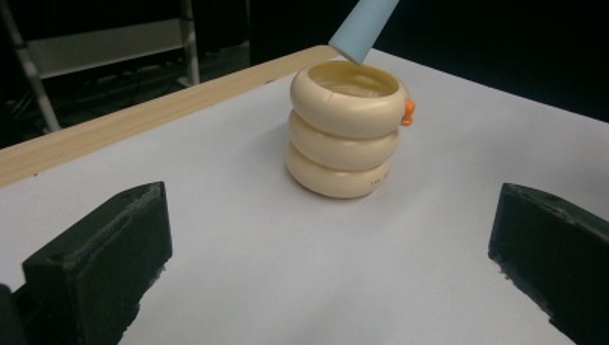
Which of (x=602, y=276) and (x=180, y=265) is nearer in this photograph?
(x=602, y=276)

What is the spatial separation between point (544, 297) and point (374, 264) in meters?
0.18

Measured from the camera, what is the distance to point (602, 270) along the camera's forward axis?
0.06 meters

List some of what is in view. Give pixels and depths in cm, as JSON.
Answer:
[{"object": "cup", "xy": [346, 130], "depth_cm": 25.6}]

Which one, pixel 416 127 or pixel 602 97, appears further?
pixel 602 97

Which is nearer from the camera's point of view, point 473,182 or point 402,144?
point 473,182

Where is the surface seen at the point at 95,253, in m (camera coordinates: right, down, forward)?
(-0.037, 0.014, 0.057)

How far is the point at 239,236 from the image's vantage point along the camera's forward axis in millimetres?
259

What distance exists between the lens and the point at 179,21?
170.5 centimetres

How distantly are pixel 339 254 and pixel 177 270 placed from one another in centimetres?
12.0

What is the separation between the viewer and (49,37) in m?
1.31

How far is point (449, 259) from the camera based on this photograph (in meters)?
0.27

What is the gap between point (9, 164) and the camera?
324 mm

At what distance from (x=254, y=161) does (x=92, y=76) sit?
1.92 metres

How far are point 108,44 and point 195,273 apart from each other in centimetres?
162.5

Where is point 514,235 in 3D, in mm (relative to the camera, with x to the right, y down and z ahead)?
(51, 15, 80)

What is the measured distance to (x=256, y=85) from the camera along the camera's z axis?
1.722 ft

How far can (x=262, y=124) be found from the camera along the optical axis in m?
0.40
